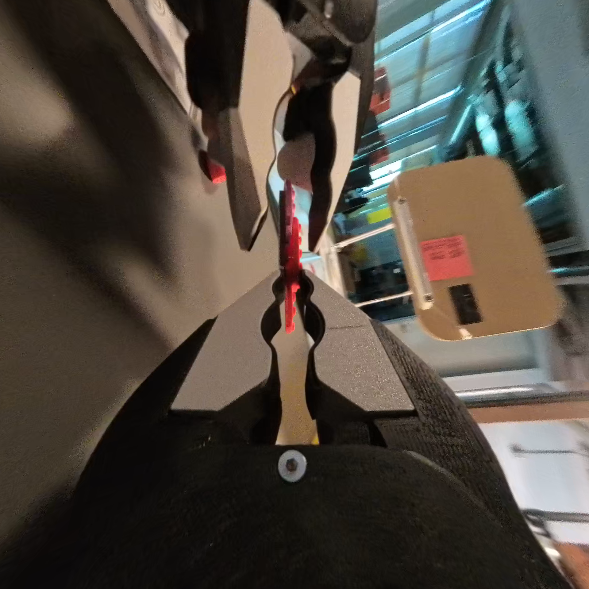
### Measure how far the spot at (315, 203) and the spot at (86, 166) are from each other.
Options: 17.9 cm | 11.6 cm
11.6 cm

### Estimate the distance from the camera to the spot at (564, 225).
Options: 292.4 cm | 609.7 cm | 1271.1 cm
292.4 cm

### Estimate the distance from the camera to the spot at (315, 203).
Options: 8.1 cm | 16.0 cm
16.0 cm

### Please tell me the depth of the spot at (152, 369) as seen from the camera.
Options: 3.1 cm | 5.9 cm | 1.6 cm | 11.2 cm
11.2 cm

